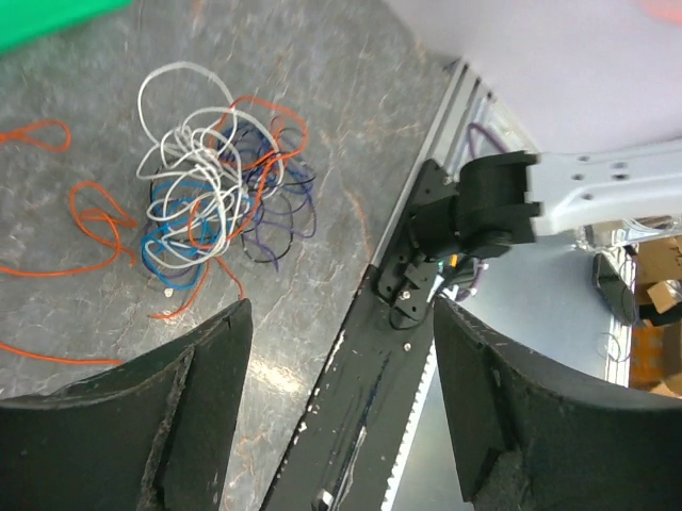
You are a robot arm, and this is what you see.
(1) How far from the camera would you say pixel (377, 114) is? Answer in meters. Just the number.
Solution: 0.491
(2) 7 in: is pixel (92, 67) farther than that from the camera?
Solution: Yes
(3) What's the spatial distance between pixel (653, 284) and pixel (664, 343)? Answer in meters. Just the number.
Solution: 0.666
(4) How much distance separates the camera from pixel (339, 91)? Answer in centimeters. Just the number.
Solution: 46.1
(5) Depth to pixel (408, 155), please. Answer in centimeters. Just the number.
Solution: 50.9
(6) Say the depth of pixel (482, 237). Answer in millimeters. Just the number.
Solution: 375
